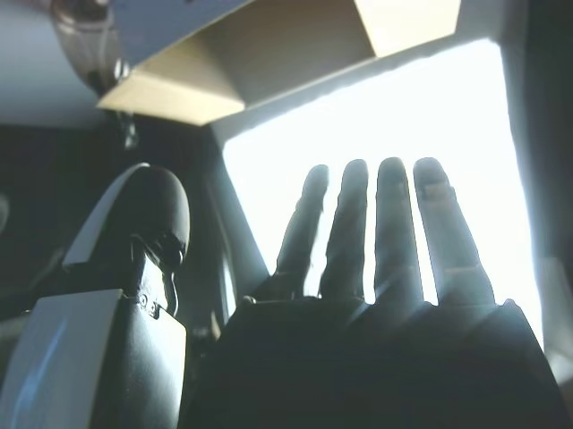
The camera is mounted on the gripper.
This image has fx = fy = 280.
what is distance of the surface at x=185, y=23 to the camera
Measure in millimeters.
Looks like 168 millimetres.
